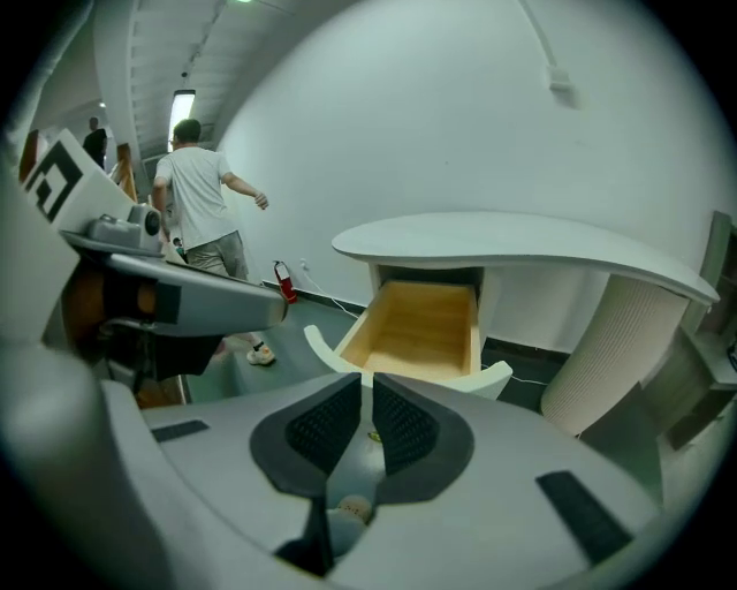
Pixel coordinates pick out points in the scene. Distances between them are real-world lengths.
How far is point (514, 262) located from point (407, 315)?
29.8 centimetres

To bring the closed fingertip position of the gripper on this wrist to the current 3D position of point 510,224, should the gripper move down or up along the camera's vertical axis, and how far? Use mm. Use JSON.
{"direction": "up", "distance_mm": 233}

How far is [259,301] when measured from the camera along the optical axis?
0.330 feet

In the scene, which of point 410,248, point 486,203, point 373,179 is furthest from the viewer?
point 373,179

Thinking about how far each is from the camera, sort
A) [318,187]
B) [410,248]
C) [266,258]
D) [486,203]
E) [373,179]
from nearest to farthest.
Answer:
[410,248] → [486,203] → [373,179] → [318,187] → [266,258]

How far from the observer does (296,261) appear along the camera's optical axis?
63.90 inches

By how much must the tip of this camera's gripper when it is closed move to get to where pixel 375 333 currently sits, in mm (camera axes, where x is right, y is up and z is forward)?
(26, -46, 290)

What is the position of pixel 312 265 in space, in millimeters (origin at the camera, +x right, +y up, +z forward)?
(-488, 227, 1500)

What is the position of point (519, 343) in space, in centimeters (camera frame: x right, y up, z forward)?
(84.2, -29.2, 75.9)

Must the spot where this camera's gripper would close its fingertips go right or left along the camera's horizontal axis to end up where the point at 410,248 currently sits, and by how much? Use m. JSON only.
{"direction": "right", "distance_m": 0.077}

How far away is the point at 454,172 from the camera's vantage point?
612mm

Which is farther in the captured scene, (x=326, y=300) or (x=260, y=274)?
(x=260, y=274)

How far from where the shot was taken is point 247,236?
2.12 m

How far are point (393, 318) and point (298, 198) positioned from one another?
1.24 meters

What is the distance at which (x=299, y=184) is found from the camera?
1136 mm

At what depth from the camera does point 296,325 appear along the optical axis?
1465 mm

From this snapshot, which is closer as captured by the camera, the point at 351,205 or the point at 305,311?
the point at 351,205

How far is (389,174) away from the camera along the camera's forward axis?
0.77m

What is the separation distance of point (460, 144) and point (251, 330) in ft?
2.92

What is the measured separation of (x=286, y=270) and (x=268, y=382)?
1.07 metres

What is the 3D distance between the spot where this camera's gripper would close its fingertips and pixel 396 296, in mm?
363

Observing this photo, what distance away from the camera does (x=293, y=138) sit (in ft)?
3.14

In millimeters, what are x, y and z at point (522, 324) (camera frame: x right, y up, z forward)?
(792, -171, 712)

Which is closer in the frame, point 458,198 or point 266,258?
point 458,198

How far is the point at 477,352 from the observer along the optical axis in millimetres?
226

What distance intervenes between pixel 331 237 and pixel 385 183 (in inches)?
22.13

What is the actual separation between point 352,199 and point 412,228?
2.263 ft
